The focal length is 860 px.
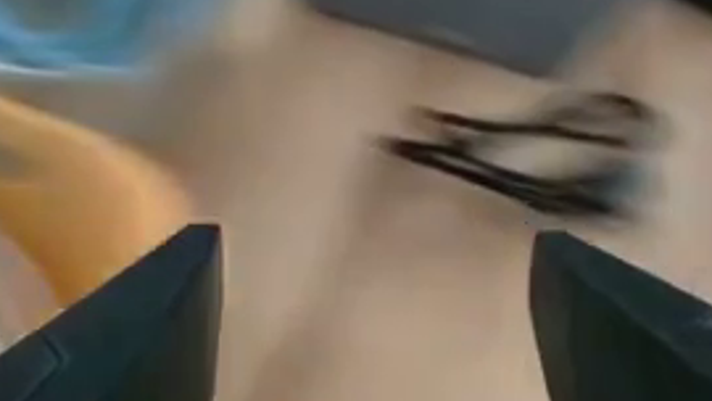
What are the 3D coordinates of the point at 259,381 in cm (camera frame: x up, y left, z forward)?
(-6.0, 3.3, 29.4)

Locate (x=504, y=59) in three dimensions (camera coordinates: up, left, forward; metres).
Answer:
(0.082, -0.085, 0.491)

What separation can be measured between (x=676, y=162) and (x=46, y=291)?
0.355m

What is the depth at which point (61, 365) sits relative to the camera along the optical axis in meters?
0.070

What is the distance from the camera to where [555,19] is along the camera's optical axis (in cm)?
47.2

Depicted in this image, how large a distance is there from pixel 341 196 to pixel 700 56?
1.092ft

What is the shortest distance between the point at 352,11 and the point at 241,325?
22.2cm

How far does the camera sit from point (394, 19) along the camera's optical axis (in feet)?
1.546

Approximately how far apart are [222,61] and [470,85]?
14.0 centimetres

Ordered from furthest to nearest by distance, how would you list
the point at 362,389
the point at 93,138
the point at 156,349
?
1. the point at 362,389
2. the point at 93,138
3. the point at 156,349

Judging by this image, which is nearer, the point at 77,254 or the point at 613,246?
the point at 77,254

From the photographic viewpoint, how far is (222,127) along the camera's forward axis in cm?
37.6

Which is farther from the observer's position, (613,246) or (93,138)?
(613,246)

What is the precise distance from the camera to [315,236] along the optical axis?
0.350 m

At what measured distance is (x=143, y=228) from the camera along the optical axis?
0.755ft

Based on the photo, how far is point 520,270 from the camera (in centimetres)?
37.6

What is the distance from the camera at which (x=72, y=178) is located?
0.773 ft

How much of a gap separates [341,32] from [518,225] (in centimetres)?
14.6

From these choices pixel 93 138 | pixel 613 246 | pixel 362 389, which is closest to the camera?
pixel 93 138

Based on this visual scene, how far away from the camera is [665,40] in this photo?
583mm

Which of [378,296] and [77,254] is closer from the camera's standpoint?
[77,254]

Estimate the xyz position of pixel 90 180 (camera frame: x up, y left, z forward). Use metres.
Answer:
(0.006, 0.074, 0.234)

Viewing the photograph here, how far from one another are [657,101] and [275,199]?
0.278 m
